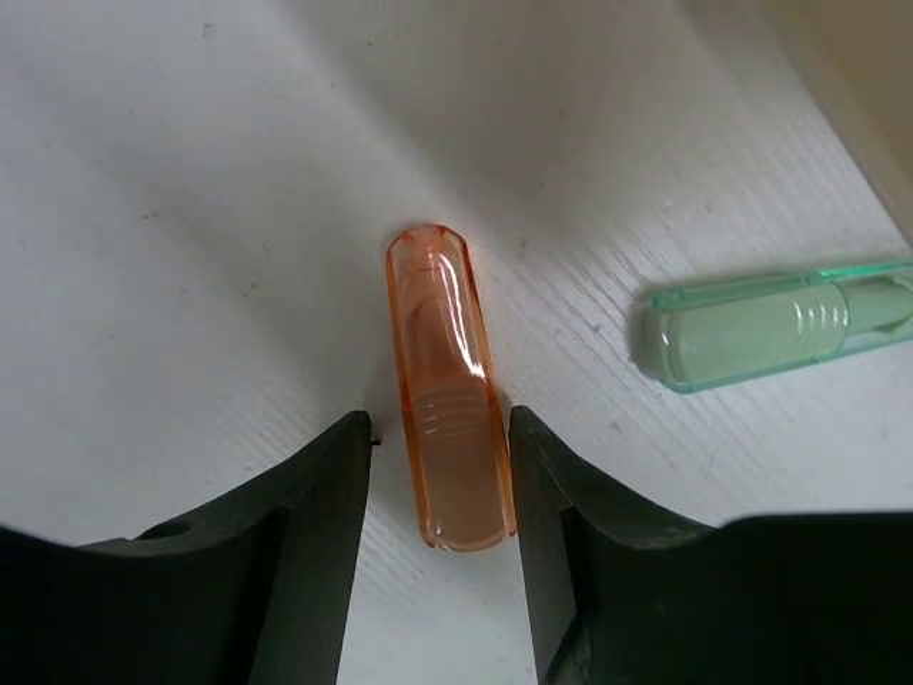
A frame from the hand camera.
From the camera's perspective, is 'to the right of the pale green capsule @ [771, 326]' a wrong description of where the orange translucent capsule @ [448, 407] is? yes
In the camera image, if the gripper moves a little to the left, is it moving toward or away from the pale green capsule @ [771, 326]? away from
